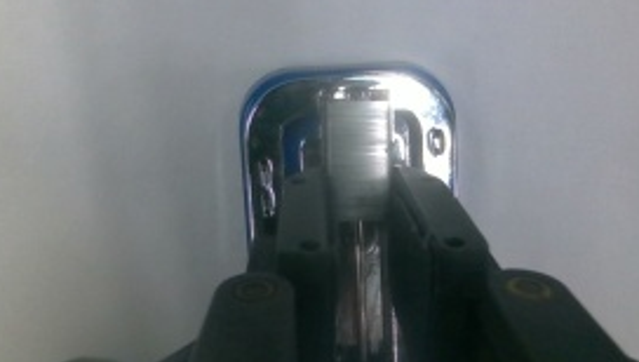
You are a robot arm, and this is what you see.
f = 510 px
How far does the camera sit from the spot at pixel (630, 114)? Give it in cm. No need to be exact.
Around 14 cm

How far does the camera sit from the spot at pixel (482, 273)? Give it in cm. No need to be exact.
Around 7 cm

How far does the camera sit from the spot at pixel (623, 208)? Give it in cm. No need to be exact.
Around 14 cm

